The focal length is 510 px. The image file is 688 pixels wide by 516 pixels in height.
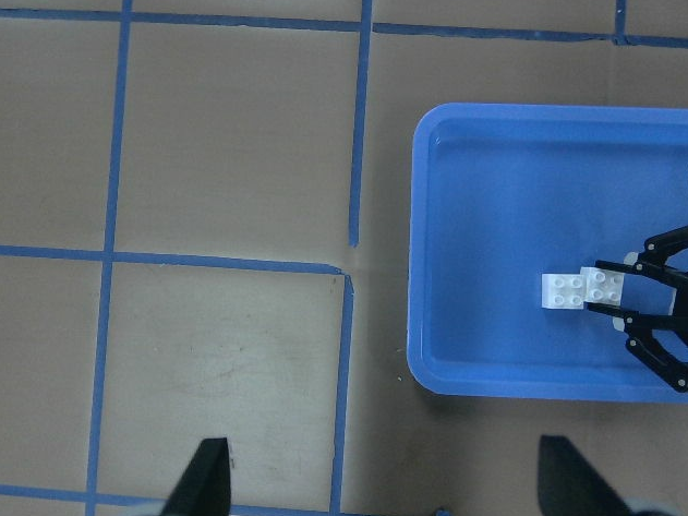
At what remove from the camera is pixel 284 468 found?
1.617 feet

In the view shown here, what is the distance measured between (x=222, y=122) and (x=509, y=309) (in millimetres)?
335

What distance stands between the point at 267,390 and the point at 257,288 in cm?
10.0

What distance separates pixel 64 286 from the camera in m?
0.506

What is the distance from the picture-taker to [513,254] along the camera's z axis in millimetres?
487

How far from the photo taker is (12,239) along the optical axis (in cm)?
50.9

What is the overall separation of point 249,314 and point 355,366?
116 millimetres

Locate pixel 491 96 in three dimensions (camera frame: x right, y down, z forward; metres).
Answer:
(0.143, -0.157, 0.493)

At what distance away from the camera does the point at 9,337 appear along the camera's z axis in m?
0.507

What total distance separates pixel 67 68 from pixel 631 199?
1.878 feet

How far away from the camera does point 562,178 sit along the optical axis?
1.595 ft

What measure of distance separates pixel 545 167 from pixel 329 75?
0.228 meters

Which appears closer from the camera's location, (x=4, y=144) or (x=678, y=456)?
(x=678, y=456)

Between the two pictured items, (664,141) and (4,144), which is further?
(4,144)

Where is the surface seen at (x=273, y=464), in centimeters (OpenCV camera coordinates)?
(-6.9, 20.1, 49.4)

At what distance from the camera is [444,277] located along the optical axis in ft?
1.606

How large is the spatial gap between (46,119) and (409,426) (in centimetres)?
47.3

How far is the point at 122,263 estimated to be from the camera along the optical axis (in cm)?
50.4

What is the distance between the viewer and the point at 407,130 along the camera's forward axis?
1.626ft

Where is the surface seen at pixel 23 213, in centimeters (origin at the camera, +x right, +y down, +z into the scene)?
(-32.2, -4.5, 50.9)
